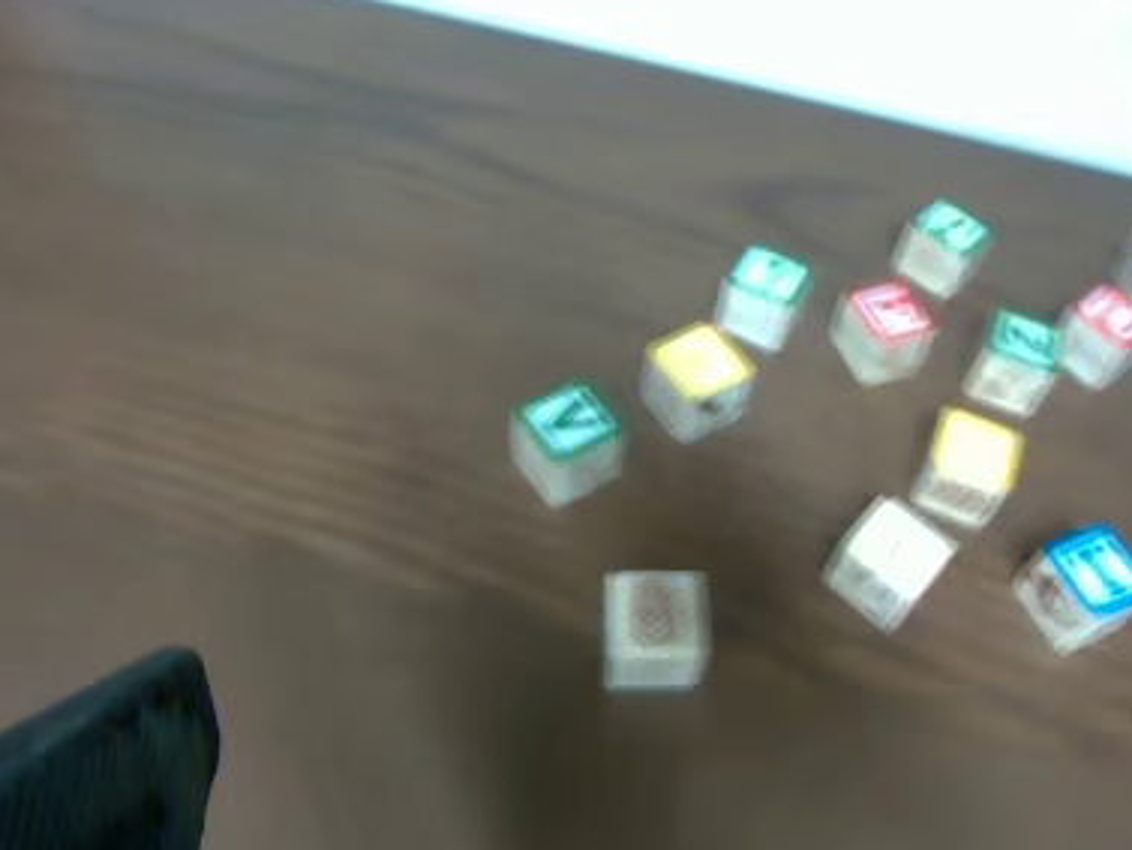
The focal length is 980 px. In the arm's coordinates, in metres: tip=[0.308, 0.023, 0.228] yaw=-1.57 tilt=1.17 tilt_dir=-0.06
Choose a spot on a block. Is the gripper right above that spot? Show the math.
Block: at (566, 431)
Going straight down, the gripper lands: below the image
Offset right in the image ≈ -0.012 m
Offset up in the image ≈ 0.181 m
Image right, in the arm's axes = (cos(yaw), sin(yaw)) = (cos(-1.57), sin(-1.57)) = (0.001, -1.000)
Image up, in the arm's axes = (-sin(yaw), cos(yaw)) = (1.000, 0.001)
Move = offset right × image right + offset up × image up = -0.012 × (0.001, -1.000) + 0.181 × (1.000, 0.001) = (0.181, 0.012) m
Goal = tip + move = (0.308, 0.023) + (0.181, 0.012) = (0.489, 0.035) m
Distance to move = √(0.181² + 0.012²) = 0.181 m
Lined up (within 0.02 m)? 0.181 ≥ 0.02, so no
